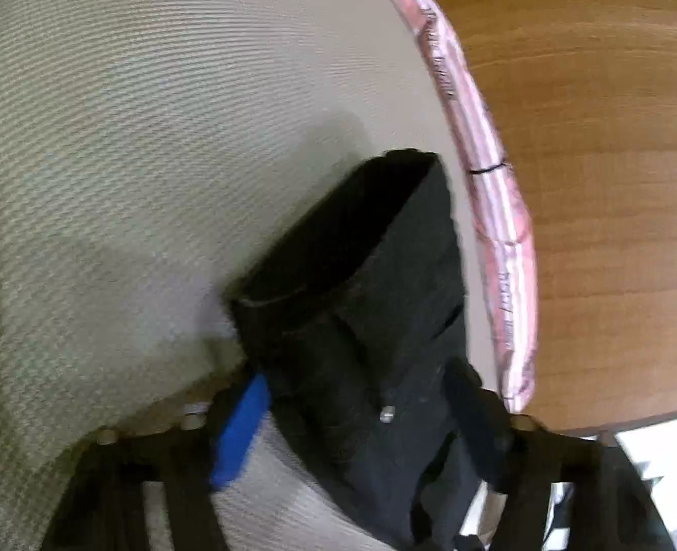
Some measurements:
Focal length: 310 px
How far is it from the point at [213, 310] over to the point at [97, 217] in centimetres? Roughly is fine. Tell me briefly.
The distance is about 5 centimetres.
depth from camera for the point at [233, 372]
Measure in centimetres. Roughly is fine. Tell me briefly.
I'd say 11 centimetres.
How far does the camera sit from the point at [97, 217] in centimetres? Roughly is fine. Tell me briefly.
7 centimetres from the camera.
please estimate depth for the point at [259, 156]
Measure in centimetres. Roughly is fine. Tell me briefly.
I'd estimate 13 centimetres.
Relative to the camera, is the point at [558, 364] farther off than the point at [213, 310]?
Yes.
